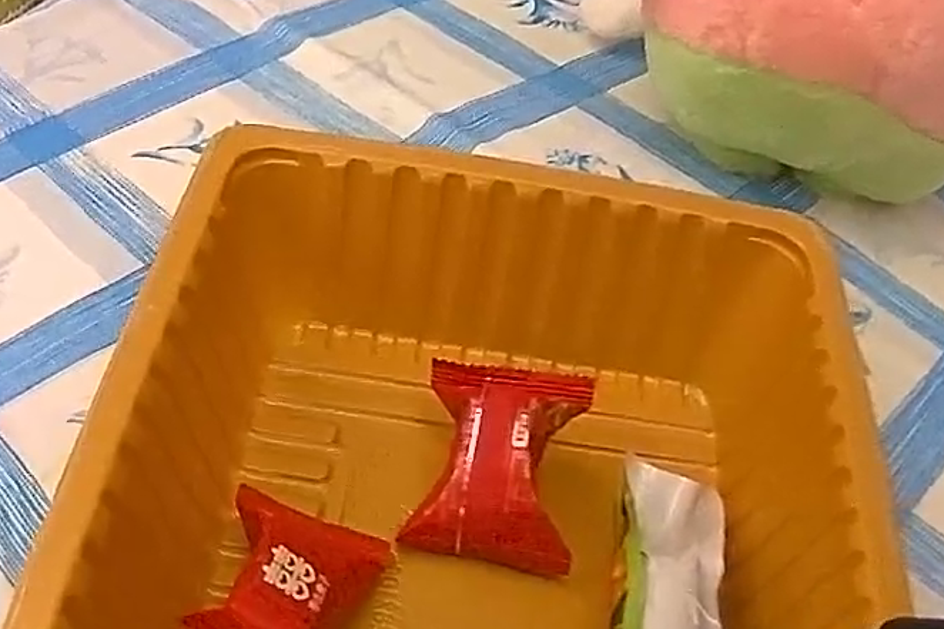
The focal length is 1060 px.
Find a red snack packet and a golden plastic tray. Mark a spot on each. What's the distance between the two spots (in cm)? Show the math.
Red snack packet: at (485, 509), depth: about 30.4 cm
Golden plastic tray: at (318, 271), depth: about 36.4 cm
Offset across the image: about 9.3 cm
Depth offset = 36.4 - 30.4 = 6.0 cm
Distance = sqrt(offset across the image^2 + depth offset^2) = sqrt(9.3^2 + 6.0^2) = 11.1 cm
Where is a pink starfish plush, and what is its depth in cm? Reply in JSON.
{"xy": [826, 20], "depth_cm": 37.0}
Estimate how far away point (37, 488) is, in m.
0.32
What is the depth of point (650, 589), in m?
0.29
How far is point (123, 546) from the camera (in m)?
0.26
